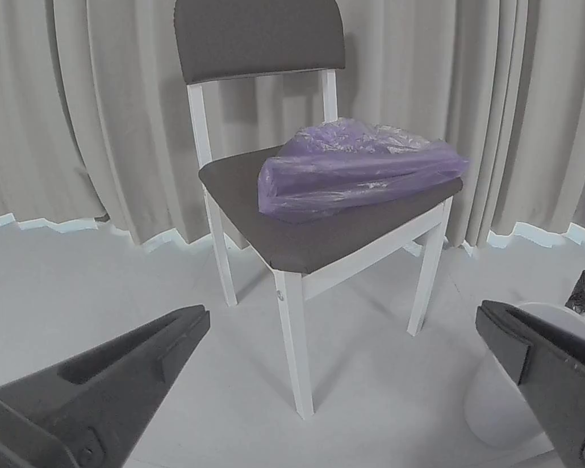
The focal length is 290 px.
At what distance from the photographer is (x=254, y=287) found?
910mm

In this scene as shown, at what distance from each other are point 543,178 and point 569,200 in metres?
0.14

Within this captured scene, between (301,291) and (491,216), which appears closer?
(301,291)

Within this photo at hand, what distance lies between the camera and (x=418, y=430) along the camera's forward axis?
0.53m

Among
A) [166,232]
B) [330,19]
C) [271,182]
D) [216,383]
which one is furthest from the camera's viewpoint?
[166,232]

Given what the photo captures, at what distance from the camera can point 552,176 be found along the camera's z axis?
2.696ft

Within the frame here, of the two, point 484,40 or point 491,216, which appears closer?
point 484,40

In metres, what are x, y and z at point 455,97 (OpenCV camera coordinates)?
(0.491, -0.397, 0.734)

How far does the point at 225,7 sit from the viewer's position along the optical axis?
1.494 ft

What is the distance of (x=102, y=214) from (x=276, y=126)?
852 mm

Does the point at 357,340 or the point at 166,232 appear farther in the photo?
the point at 166,232

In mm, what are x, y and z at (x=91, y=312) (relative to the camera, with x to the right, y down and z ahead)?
(-602, 256, 818)

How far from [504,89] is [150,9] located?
1.03 metres

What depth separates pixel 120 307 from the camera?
84.2cm

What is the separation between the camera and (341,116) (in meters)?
0.83

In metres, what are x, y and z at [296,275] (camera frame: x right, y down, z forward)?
(0.004, 0.048, 0.348)

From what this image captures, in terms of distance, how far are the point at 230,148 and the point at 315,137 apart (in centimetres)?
37.7

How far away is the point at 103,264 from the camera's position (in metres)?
0.99

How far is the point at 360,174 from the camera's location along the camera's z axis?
386 millimetres

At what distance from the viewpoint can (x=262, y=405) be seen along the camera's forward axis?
2.012ft

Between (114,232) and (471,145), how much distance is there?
1.36 m

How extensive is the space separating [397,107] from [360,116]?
0.386 ft

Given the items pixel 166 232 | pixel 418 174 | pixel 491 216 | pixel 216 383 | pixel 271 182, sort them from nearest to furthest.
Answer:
1. pixel 271 182
2. pixel 418 174
3. pixel 216 383
4. pixel 491 216
5. pixel 166 232
